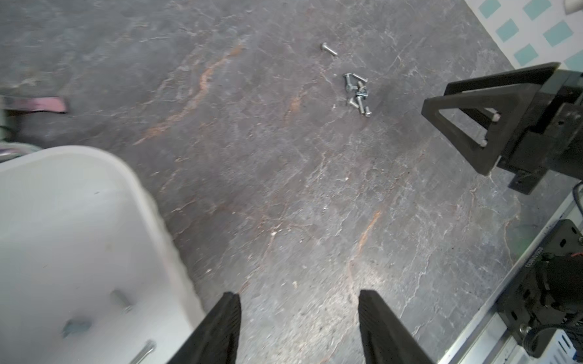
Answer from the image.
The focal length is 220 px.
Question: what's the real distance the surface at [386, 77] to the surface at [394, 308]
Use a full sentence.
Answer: Measured point to point, the surface at [386, 77] and the surface at [394, 308] are 0.294 metres apart.

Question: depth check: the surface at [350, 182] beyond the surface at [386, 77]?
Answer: nope

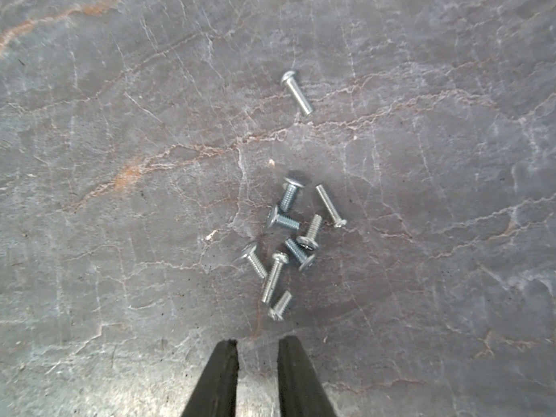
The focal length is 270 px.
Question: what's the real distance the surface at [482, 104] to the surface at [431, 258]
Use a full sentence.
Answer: Measured point to point, the surface at [482, 104] and the surface at [431, 258] are 0.080 metres apart.

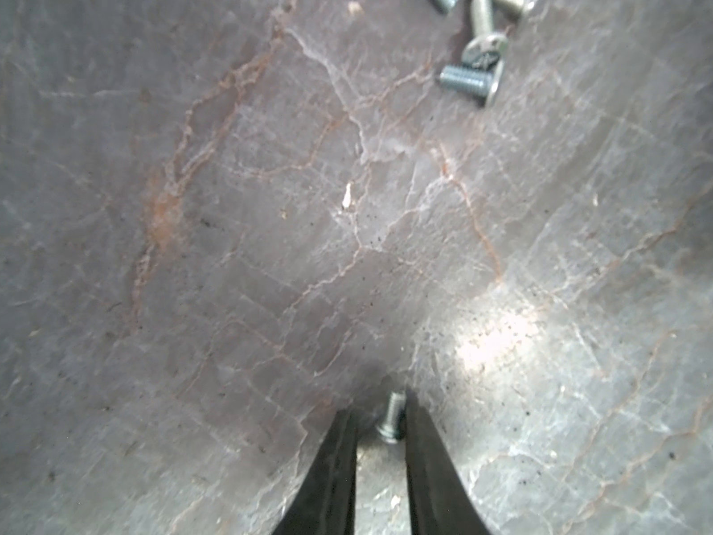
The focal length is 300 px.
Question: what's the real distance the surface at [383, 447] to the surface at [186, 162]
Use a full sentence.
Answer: Measured point to point, the surface at [383, 447] and the surface at [186, 162] are 0.101 metres apart.

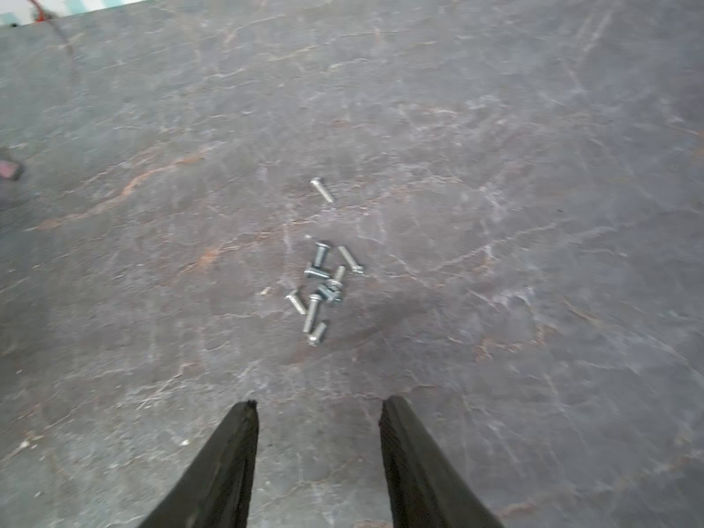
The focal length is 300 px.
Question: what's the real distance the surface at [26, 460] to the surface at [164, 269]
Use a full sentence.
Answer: Measured point to point, the surface at [26, 460] and the surface at [164, 269] are 0.133 metres apart.

